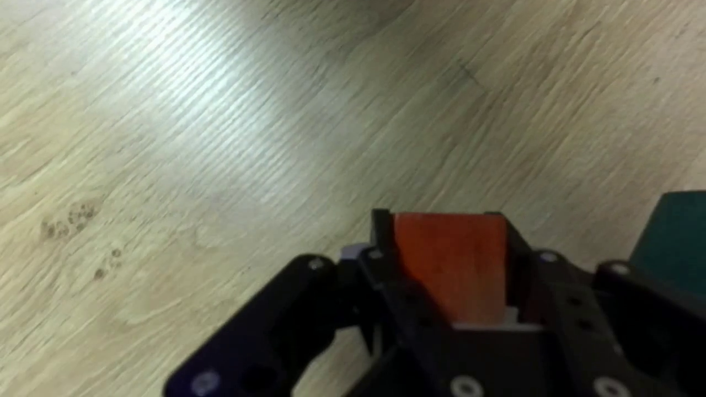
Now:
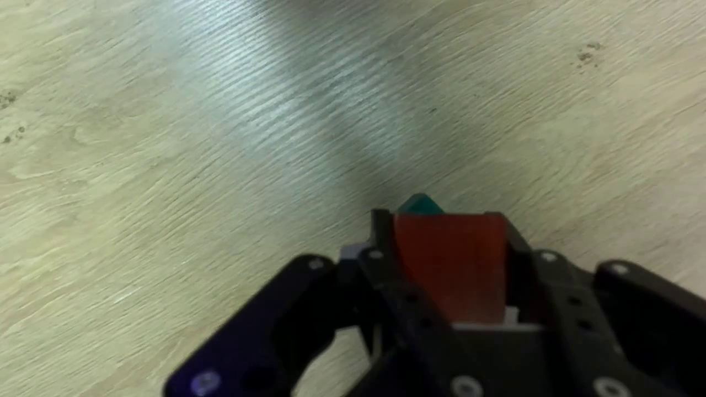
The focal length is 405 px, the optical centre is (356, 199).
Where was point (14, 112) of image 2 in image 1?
[98, 232]
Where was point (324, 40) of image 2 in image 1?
[495, 23]
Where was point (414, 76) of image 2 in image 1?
[618, 42]
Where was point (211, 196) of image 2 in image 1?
hidden
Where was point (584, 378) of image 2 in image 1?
on the gripper
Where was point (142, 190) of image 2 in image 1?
hidden
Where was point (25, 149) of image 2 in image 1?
[130, 280]
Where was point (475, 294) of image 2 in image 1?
moved
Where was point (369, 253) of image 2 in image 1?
on the gripper
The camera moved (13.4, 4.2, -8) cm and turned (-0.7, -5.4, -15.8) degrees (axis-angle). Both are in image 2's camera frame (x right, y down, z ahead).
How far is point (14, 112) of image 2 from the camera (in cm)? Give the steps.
Same point in image 1: (98, 232)
Lens distortion: small
Without the rotation = (98, 232) rotated by (0.7, 5.4, 15.8) degrees = (150, 163)
Shift in x = 150 - 14 = 136 px
Pixels from centre = 150 - 356 = -206 px
Depth = (focal length * move right - pixels from centre * move ahead) / shift = (405 * 13.4 - (-206) * (-8)) / 136 = (5427 - 1648) / 136 = 3779 / 136 = 27.8 cm
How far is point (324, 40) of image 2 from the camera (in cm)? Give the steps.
Same point in image 1: (495, 23)
Lens distortion: small
Without the rotation = (495, 23) rotated by (0.7, 5.4, 15.8) degrees = (586, 61)
Shift in x = 586 - 324 = 262 px
Pixels from centre = 586 - 356 = 230 px
Depth = (focal length * move right - pixels from centre * move ahead) / shift = (405 * 13.4 - 230 * (-8)) / 262 = (5427 - (-1840)) / 262 = 7267 / 262 = 27.7 cm
